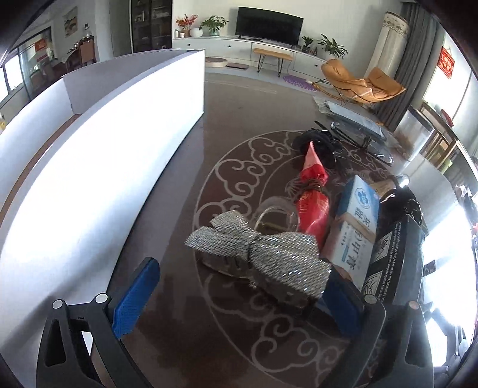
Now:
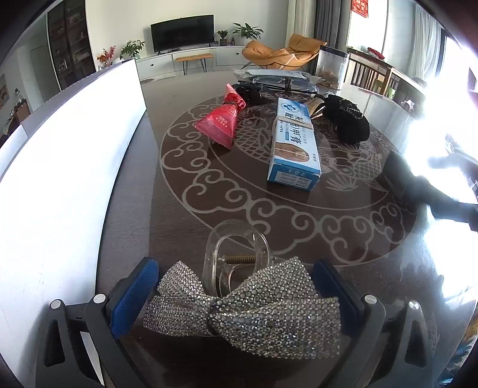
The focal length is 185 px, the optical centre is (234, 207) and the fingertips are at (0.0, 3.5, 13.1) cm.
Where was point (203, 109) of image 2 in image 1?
[267, 146]
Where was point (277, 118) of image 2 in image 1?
[345, 217]
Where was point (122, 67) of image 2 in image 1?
[192, 57]
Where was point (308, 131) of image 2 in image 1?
[368, 246]
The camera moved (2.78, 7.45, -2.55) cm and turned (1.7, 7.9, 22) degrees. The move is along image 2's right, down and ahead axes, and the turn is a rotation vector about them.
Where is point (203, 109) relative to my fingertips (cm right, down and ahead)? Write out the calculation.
Same point in image 1: (267, 146)
Lens distortion: too large to triangulate
Depth by eye ≈ 24.5 cm
Right of the camera ≈ -4.7 cm
Down from the camera ≈ -14.6 cm
From the fingertips = (right, down, depth) - fingertips = (-4.7, -14.6, 24.5) - (0.0, 3.5, 13.1) = (-4.7, -18.1, 11.4) cm
Would closing now pinch that exact spot? no
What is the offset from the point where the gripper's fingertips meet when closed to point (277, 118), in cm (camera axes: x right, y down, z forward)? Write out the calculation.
Same point in image 1: (345, 217)
Lens distortion: too large to triangulate
Depth by eye ≈ 17.5 cm
Right of the camera ≈ 4.5 cm
Down from the camera ≈ -9.4 cm
From the fingertips = (right, down, depth) - fingertips = (4.5, -9.4, 17.5) - (0.0, 3.5, 13.1) = (4.5, -12.9, 4.4) cm
Would closing now pinch that exact spot? no
